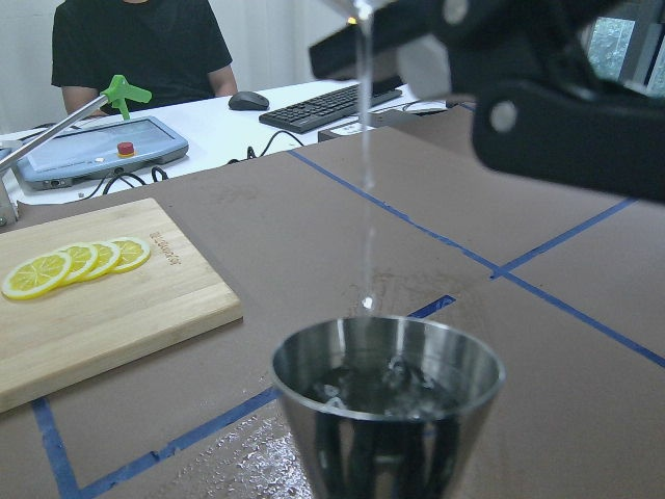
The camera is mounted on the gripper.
Input: Which is farther away in this picture, the spot at (534, 46) or the spot at (435, 292)?
Options: the spot at (534, 46) | the spot at (435, 292)
Output: the spot at (435, 292)
Input: distance the spot at (379, 382) and the spot at (115, 175)
Options: 163.2 cm | 89.3 cm
Output: 89.3 cm
Input: Let me know the depth of the spot at (115, 175).
Options: 355.0 cm | 178.5 cm | 706.2 cm | 89.7 cm
Output: 89.7 cm
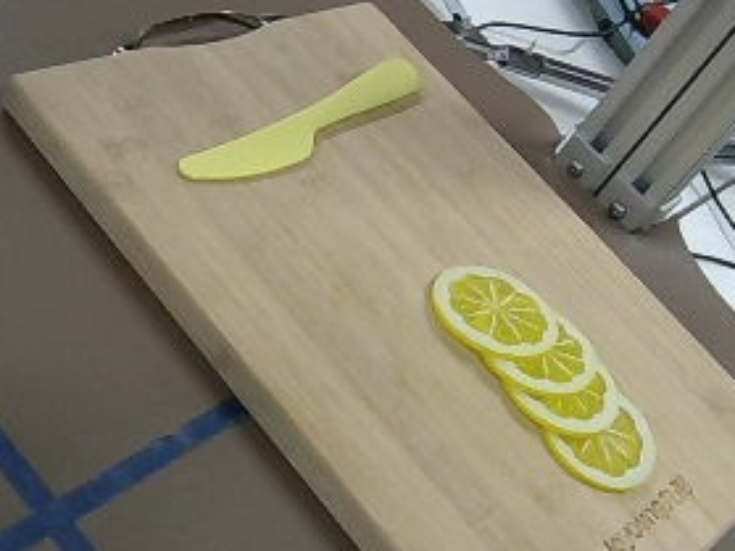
Input: distance the spot at (130, 383) and the spot at (478, 467)
Options: 6.5 cm | 14.0 cm
Output: 14.0 cm
Input: Let me know the depth of the spot at (675, 336).
Options: 21.8 cm | 36.1 cm | 99.2 cm | 59.9 cm
Output: 59.9 cm
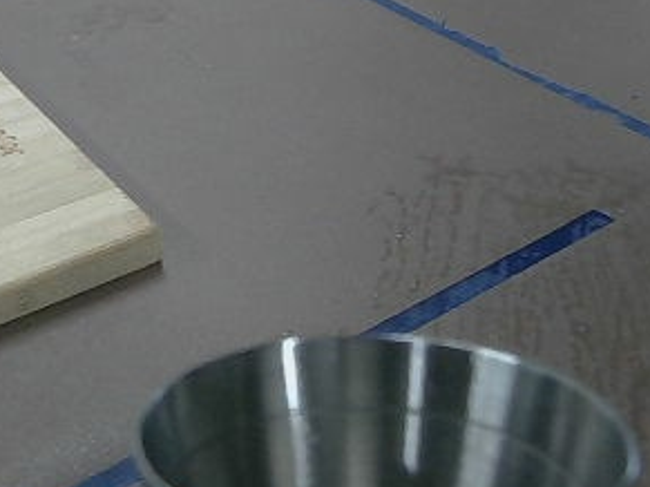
Input: distance the spot at (566, 459) and the spot at (77, 340)
Options: 55.0 cm | 14.0 cm | 27.8 cm | 108.8 cm
Output: 27.8 cm
Input: Let me know the depth of the spot at (362, 313).
Options: 11.0 cm | 73.7 cm | 20.8 cm | 39.2 cm
Output: 39.2 cm
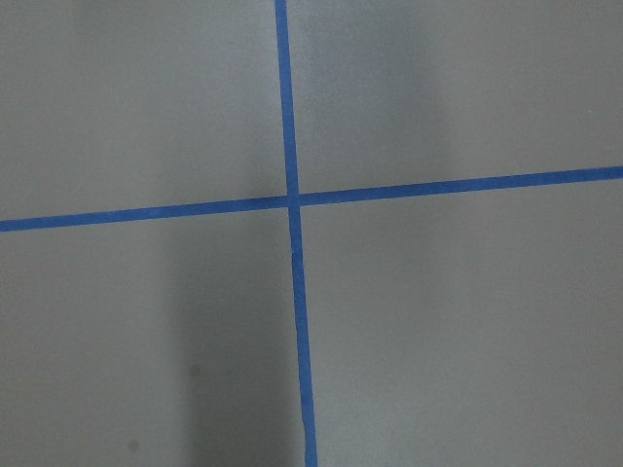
Input: distance the spot at (84, 403) and the spot at (481, 233)
Options: 10.1 cm | 18.9 cm | 5.3 cm | 35.7 cm
Output: 35.7 cm
Input: Let me know the depth of the spot at (240, 105).
Options: 38.7 cm | 63.2 cm | 103.0 cm
Output: 38.7 cm
